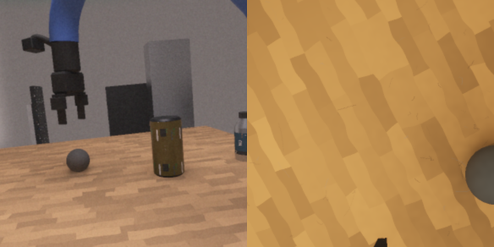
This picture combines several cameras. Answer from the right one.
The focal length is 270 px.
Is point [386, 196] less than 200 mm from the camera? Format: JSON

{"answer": false}

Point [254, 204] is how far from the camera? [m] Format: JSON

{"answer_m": 0.315}

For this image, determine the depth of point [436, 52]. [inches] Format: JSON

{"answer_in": 11.0}

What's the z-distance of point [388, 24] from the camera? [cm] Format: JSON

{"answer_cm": 29.1}

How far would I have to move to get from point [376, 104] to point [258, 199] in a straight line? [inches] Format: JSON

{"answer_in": 6.6}

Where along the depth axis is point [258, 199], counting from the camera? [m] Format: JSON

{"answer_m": 0.314}

